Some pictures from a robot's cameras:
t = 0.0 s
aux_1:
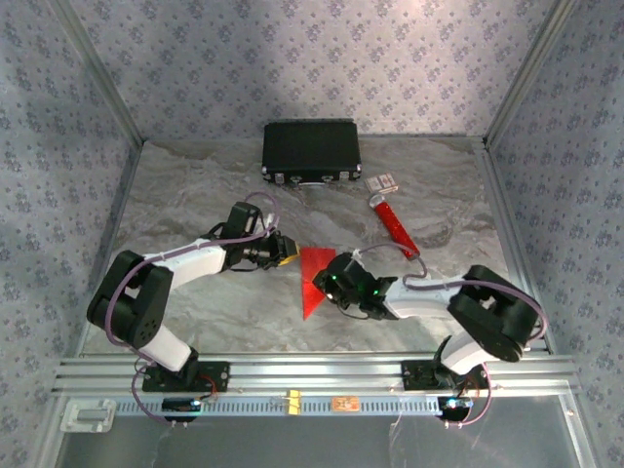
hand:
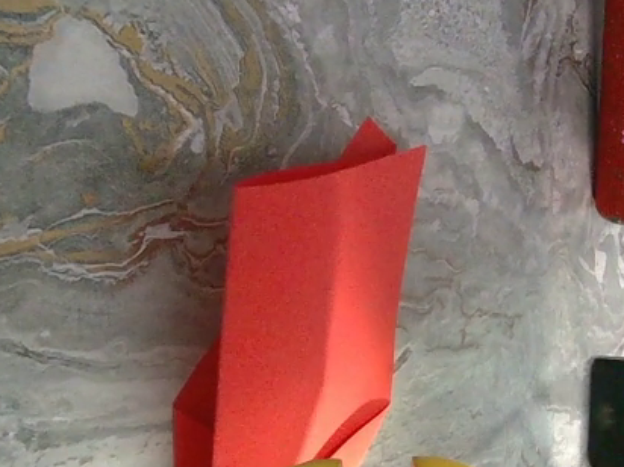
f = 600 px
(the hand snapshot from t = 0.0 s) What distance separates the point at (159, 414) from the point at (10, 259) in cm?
5.4 centimetres
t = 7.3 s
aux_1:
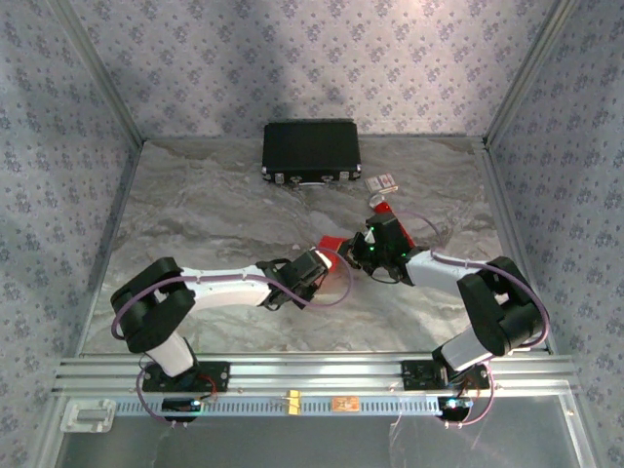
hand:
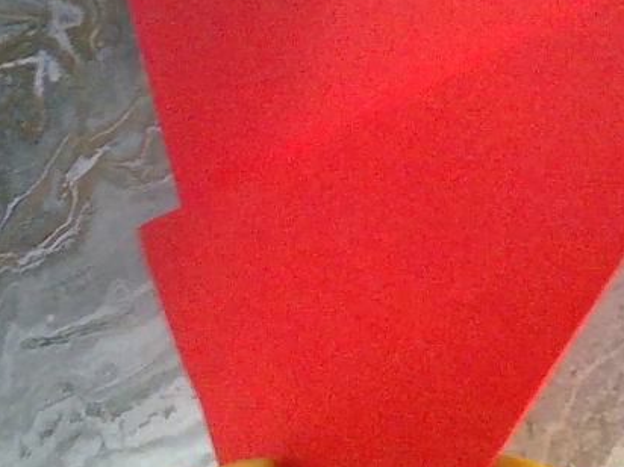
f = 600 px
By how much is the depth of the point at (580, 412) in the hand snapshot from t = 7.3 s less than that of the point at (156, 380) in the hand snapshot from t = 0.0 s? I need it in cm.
4.6 centimetres
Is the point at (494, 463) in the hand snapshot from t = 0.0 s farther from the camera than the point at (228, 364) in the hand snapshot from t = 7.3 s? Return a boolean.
true
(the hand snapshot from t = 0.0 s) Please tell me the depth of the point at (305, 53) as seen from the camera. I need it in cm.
16.0 centimetres
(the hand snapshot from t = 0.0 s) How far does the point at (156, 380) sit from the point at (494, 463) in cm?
24.1 centimetres
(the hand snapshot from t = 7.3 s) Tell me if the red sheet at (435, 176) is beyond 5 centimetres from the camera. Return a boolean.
true
